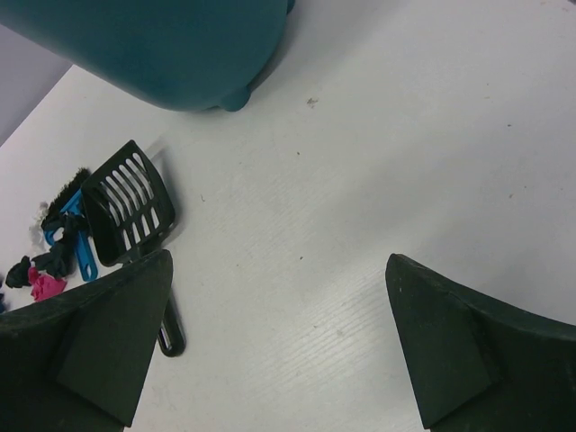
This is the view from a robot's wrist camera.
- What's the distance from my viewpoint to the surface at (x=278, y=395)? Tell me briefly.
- Maybe 273 mm.
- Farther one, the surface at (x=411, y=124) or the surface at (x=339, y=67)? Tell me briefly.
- The surface at (x=339, y=67) is further away.
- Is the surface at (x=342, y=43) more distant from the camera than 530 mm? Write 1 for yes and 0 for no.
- 0
